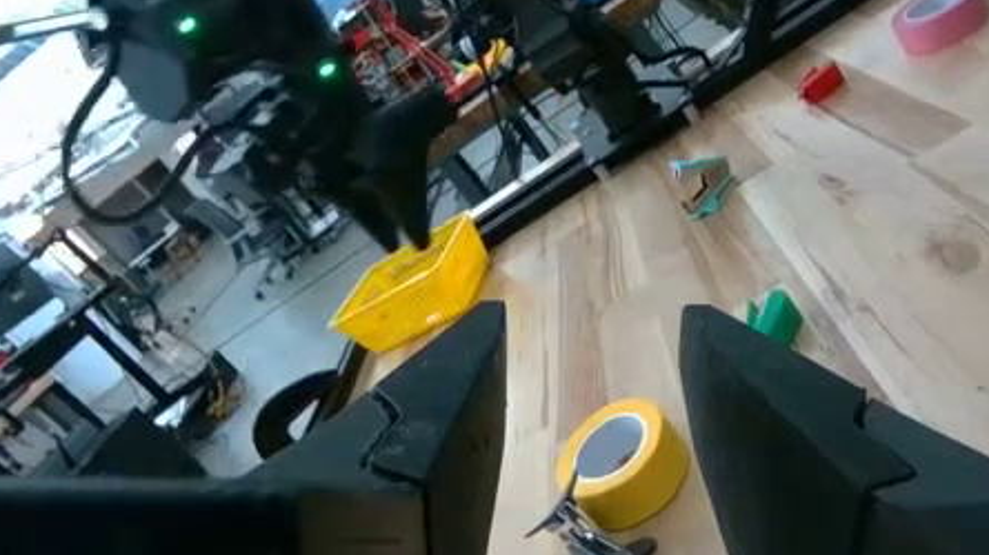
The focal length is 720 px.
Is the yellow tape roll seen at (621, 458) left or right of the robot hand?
right
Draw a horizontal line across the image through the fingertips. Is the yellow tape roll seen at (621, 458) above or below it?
below
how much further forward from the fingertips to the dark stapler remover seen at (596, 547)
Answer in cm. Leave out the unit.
16.0
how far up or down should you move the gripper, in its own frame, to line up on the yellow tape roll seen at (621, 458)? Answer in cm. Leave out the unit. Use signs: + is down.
16.8
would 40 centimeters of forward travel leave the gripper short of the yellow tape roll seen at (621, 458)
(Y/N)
N
